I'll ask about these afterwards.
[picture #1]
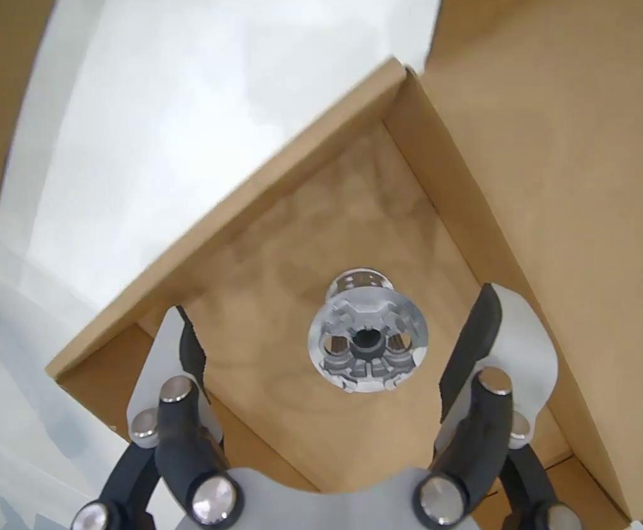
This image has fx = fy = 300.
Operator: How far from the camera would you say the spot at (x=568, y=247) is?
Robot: approx. 10.2 centimeters
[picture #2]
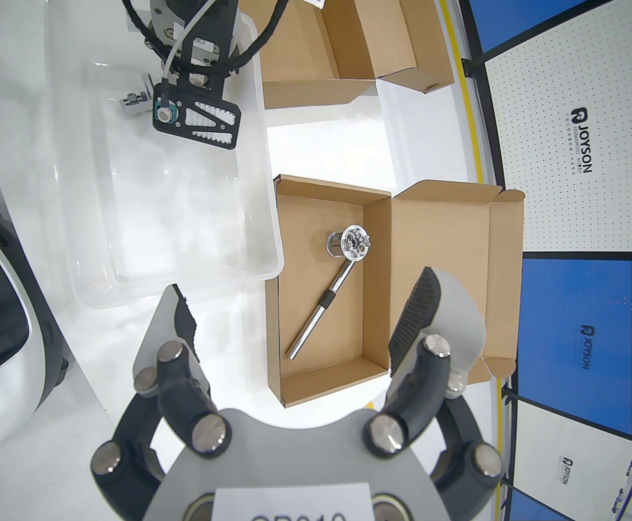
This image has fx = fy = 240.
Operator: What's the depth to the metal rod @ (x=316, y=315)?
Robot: approx. 40.3 centimeters
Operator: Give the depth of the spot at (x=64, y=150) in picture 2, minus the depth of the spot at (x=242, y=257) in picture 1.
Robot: 5.4 centimeters
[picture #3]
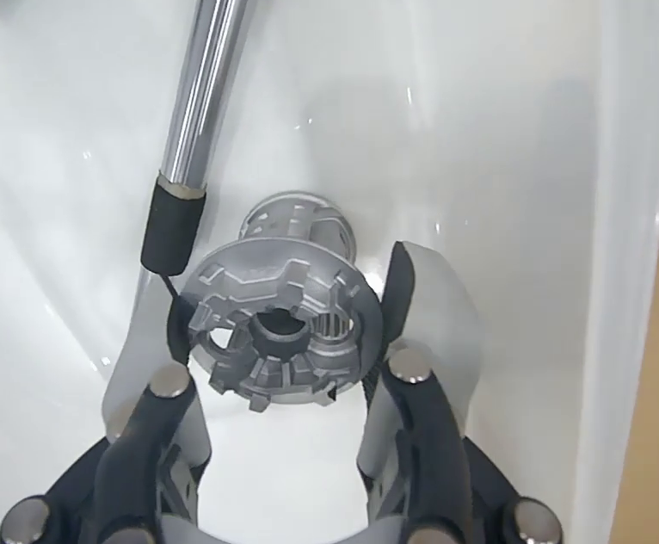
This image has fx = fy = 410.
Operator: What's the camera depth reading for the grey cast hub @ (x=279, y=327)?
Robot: approx. 11.4 centimeters
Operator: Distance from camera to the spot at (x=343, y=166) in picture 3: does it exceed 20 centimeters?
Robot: no
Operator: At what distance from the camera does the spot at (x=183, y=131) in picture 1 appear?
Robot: approx. 17.6 centimeters
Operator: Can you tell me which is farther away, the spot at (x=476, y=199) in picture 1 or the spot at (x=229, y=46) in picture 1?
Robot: the spot at (x=229, y=46) in picture 1
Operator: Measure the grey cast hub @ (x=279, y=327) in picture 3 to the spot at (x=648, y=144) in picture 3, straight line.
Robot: approx. 14.4 centimeters
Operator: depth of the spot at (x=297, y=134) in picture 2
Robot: approx. 38.7 centimeters
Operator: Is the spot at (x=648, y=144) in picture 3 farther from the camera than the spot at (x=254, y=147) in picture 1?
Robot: no
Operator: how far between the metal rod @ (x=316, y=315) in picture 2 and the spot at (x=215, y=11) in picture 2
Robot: approx. 38.1 centimeters
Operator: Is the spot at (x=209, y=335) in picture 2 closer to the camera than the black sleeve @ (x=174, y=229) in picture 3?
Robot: no
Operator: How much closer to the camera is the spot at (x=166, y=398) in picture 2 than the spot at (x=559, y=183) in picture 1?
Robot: 2.9 centimeters
